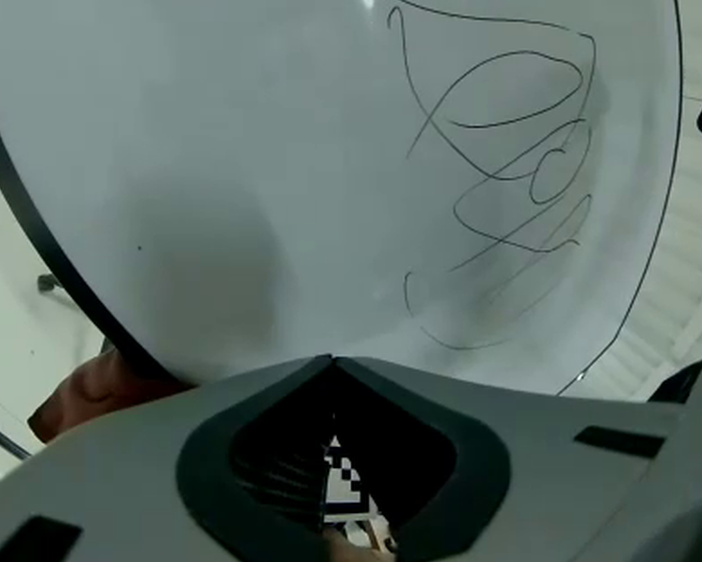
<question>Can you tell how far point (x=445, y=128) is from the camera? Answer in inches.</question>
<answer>Somewhere near 6.1 inches.</answer>
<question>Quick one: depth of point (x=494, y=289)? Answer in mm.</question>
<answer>273 millimetres, roughly.</answer>
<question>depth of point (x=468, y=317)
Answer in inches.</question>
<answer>I'd estimate 11.4 inches.</answer>
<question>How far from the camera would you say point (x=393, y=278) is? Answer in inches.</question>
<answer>Point (x=393, y=278) sits about 8.6 inches away.</answer>
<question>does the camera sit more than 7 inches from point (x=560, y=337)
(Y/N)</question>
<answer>Y.</answer>
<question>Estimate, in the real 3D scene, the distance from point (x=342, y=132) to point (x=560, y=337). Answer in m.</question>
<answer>Roughly 0.531 metres in a straight line.</answer>
